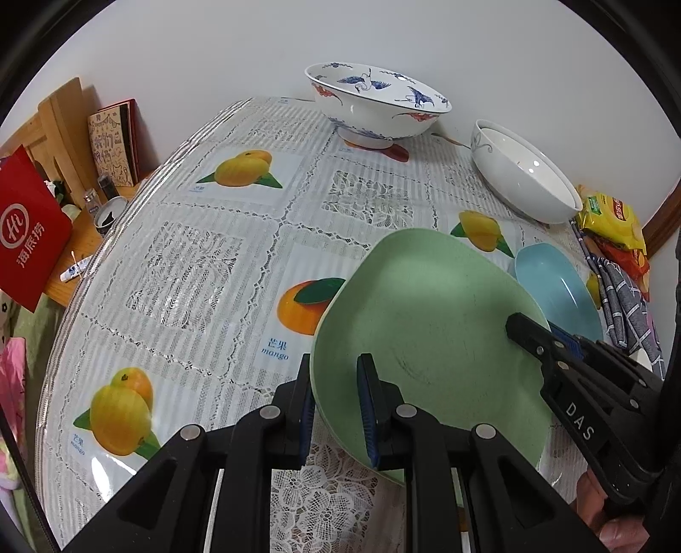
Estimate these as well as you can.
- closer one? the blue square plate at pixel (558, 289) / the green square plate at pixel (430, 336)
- I'd say the green square plate.
